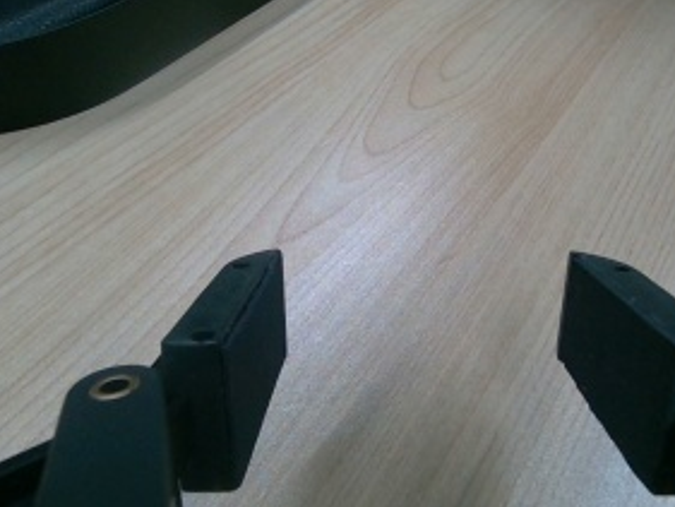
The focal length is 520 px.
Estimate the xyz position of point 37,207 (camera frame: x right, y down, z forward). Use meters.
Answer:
(-0.094, -0.014, 0.170)

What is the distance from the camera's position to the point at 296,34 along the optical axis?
223mm

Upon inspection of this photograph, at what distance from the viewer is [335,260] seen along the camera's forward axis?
0.153m

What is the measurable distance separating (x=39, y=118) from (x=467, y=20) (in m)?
0.174

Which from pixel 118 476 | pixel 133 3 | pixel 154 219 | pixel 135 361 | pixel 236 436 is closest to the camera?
pixel 118 476

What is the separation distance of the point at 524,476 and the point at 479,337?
36 mm

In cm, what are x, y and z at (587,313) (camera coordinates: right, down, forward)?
(4.4, 1.0, 8.8)

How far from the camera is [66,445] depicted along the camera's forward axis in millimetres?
58

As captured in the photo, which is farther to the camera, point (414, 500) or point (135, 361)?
point (135, 361)

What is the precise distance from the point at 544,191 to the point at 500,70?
0.065 meters

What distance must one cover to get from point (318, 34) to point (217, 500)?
0.598 ft

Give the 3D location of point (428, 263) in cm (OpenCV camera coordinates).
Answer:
(2.7, 0.3, 15.1)

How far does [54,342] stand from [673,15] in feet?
0.897

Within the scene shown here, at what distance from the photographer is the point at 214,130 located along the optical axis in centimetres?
18.9

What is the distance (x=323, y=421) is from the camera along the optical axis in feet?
0.412

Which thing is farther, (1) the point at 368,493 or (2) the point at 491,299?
(2) the point at 491,299

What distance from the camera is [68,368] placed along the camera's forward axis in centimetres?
13.7

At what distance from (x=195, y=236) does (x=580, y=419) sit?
0.386 feet

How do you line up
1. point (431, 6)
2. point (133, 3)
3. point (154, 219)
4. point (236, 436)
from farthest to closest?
point (431, 6)
point (133, 3)
point (154, 219)
point (236, 436)

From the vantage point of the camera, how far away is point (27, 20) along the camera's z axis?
193 millimetres

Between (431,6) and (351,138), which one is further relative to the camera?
(431,6)

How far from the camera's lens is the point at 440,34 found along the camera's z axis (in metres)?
0.220

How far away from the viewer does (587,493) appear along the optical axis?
0.113m
